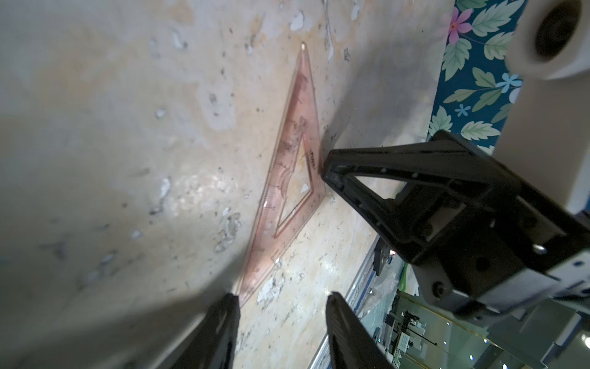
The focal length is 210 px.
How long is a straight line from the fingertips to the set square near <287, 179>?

2.1 in

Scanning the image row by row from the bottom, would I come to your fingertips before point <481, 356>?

no

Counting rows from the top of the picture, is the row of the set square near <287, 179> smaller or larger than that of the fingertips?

smaller

